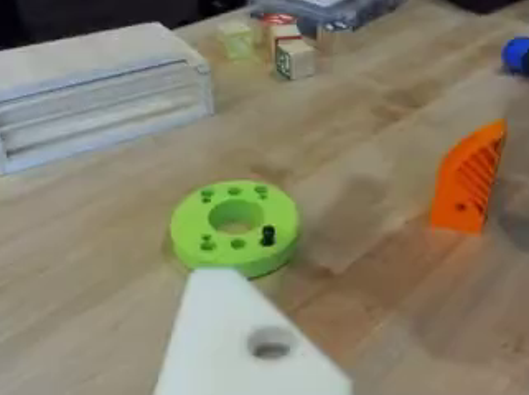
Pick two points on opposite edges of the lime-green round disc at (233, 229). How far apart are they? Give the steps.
True size ≈ 8.5 cm
Opposite edges: (170, 229), (299, 229)
Apparent size = 299 - 170 = 129 px
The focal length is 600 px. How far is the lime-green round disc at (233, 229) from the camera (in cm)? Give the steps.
Distance = focal length * true size / apparent size = 600 * 8.5 / 129 = 39.5 cm
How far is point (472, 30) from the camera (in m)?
0.76
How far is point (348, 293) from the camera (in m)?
0.39
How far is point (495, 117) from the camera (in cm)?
58.4
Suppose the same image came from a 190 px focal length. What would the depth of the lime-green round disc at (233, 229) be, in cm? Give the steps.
Distance = focal length * true size / apparent size = 190 * 8.5 / 129 = 12.5 cm
